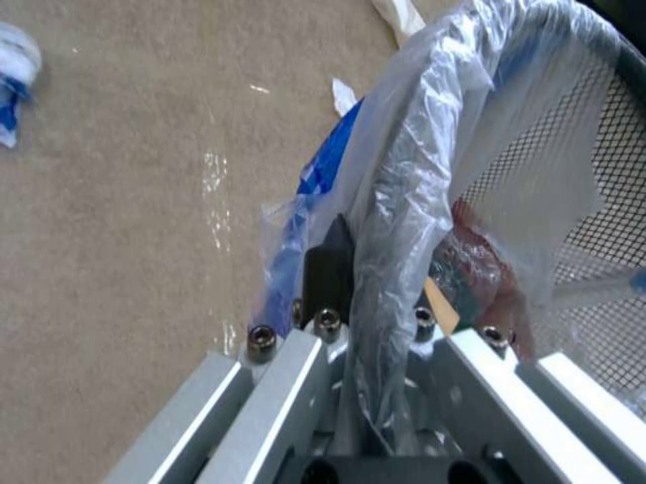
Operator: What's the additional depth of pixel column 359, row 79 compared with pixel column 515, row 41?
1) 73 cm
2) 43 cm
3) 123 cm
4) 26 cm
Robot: 1)
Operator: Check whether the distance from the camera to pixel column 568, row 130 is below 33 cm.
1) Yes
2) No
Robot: 1)
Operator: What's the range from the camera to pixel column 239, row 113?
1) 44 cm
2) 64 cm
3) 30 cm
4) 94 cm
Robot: 2)
